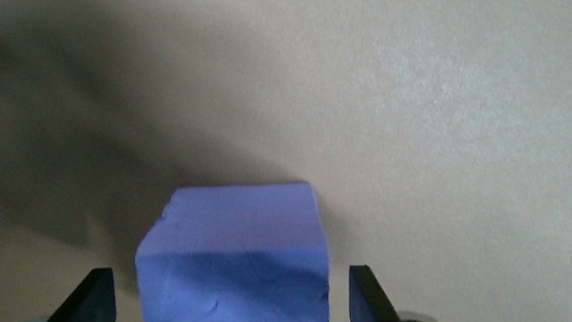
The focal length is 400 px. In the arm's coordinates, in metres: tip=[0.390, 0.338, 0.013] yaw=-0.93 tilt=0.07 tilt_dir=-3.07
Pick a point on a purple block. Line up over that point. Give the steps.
Purple block: pixel (233, 263)
Going straight down, the gripper lands at: (232, 271)
Gap right in the picture: about 0.005 m
Gap up in the picture: about 0.026 m
Picture right, in the arm's axes = (cos(yaw), sin(yaw)) = (cos(-0.93), sin(-0.93)) = (0.598, -0.802)
Picture up, in the arm's axes = (-sin(yaw), cos(yaw)) = (0.802, 0.598)
Move = gap right * picture right + gap up * picture up = 0.005 * (0.598, -0.802) + 0.026 * (0.802, 0.598) = (0.024, 0.012) m
New position = tip + move = (0.390, 0.338) + (0.024, 0.012) = (0.414, 0.350) m
Distance to move = sqrt(0.024^2 + 0.012^2) = 0.027 m
Lined up before moving (within 0.02 m)? 0.027 >= 0.02, so no
